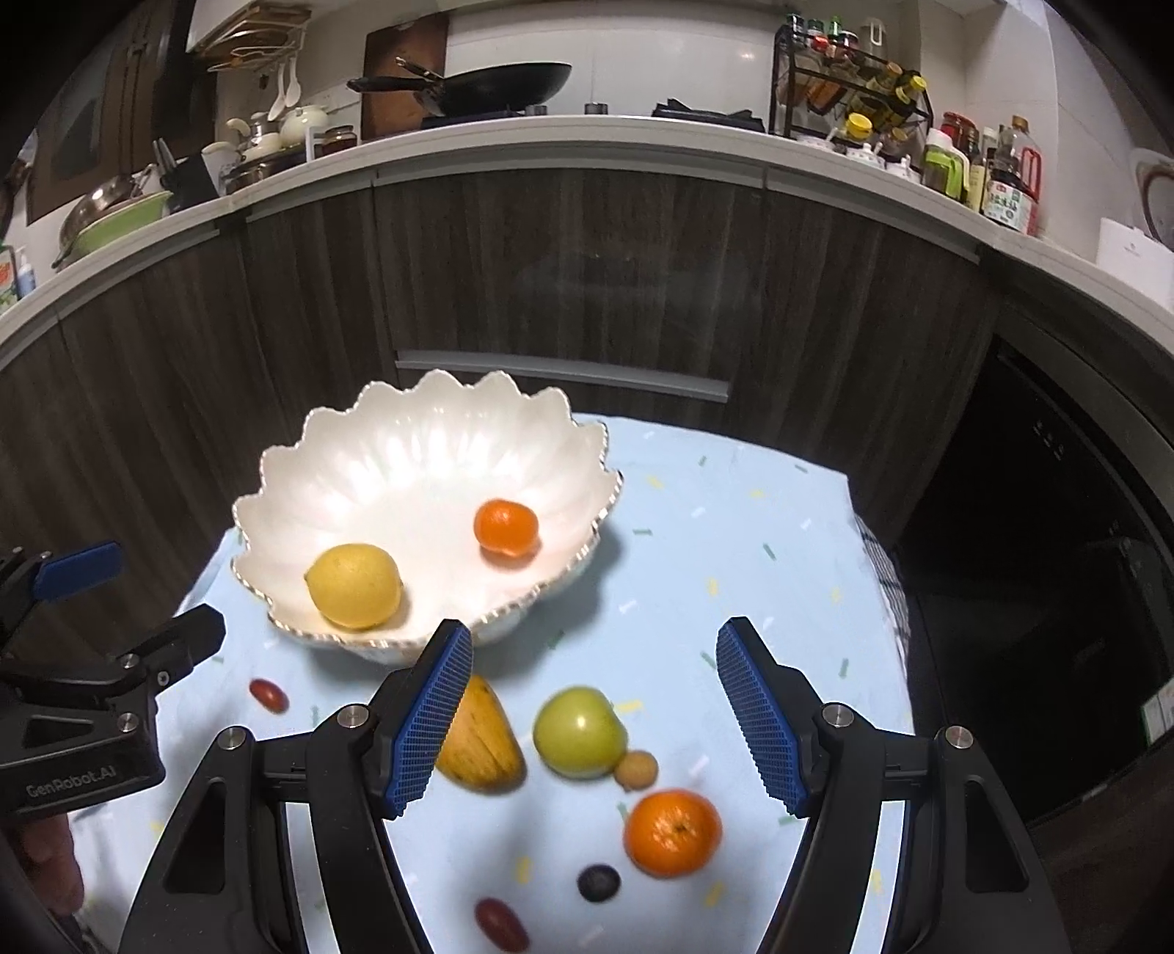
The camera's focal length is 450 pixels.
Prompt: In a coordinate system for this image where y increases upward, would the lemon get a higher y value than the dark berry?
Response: Yes

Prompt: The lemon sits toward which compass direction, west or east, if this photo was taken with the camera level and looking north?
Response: West

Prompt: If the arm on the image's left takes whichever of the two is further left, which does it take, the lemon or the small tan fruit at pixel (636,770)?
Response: The lemon

